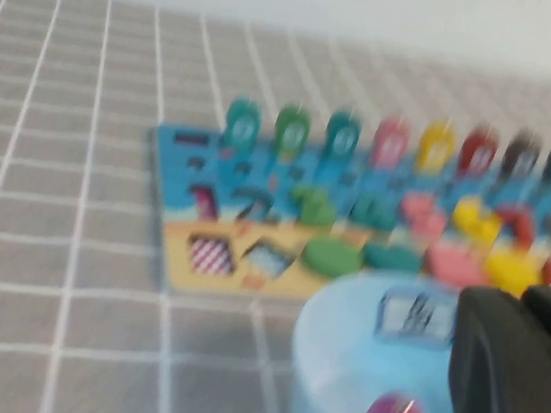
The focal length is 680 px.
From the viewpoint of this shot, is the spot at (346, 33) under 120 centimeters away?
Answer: yes
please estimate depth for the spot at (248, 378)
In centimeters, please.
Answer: approx. 31.4 centimeters
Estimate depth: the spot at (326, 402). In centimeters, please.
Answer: approx. 31.0 centimeters
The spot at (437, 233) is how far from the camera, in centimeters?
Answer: approx. 44.6 centimeters
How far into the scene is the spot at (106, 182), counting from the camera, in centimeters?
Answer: approx. 42.1 centimeters
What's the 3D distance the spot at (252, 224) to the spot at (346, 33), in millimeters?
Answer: approx. 424 millimeters
